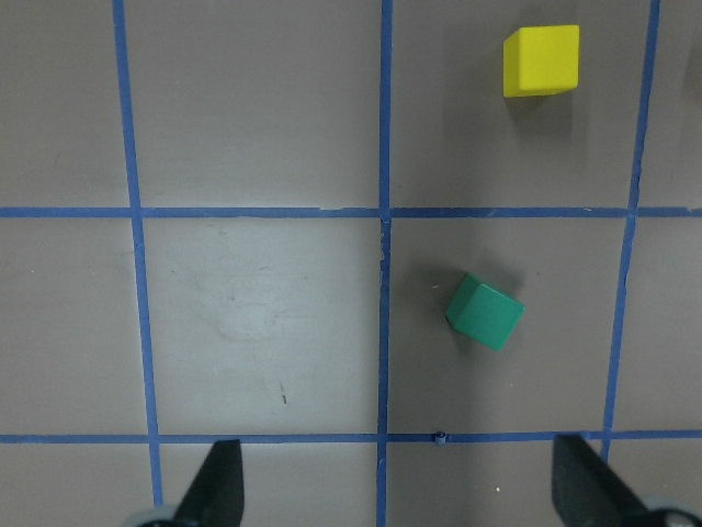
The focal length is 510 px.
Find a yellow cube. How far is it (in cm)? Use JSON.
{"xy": [540, 55], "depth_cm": 41.8}
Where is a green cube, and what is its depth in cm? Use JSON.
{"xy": [484, 313], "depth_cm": 45.8}
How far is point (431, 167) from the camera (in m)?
0.485
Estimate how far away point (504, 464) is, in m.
0.548
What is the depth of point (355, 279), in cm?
50.5
